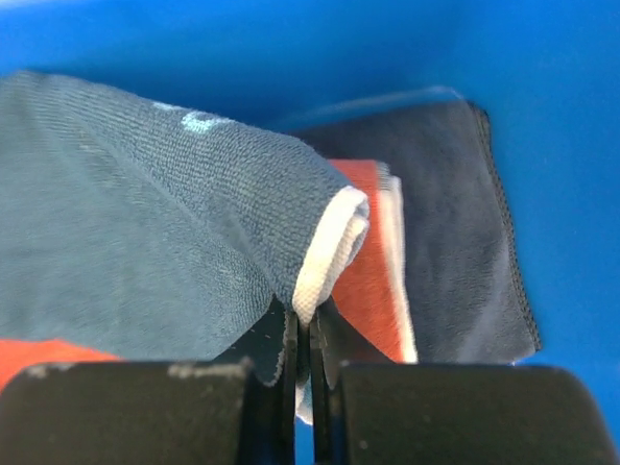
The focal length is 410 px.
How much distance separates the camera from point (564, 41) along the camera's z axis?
7.26 inches

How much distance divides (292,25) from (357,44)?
3.8 centimetres

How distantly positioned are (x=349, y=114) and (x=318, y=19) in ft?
0.231

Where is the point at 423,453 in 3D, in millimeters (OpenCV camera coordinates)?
(8, 16, 30)

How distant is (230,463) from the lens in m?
0.031

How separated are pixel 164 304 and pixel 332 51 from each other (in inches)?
5.72

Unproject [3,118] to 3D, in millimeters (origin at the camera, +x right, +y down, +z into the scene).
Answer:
(-135, -50, 179)

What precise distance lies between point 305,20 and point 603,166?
14.7 cm

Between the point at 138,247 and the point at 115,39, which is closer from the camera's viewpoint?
the point at 115,39

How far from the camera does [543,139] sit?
0.701ft

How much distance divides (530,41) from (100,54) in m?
0.197

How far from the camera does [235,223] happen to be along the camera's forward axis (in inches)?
5.11

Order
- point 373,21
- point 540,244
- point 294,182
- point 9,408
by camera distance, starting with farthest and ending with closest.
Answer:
1. point 540,244
2. point 373,21
3. point 294,182
4. point 9,408

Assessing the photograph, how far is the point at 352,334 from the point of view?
0.095 meters

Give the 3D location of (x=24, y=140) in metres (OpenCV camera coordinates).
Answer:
(-0.130, -0.042, 0.183)

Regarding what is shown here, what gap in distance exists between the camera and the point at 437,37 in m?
0.204

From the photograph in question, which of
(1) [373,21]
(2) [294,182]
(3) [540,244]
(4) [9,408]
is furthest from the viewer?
(3) [540,244]

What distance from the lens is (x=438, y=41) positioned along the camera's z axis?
20.8 centimetres

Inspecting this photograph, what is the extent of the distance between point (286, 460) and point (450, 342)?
18.7 cm

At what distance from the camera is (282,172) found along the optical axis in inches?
4.82

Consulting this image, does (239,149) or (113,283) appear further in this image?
(113,283)

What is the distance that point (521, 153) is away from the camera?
0.748ft
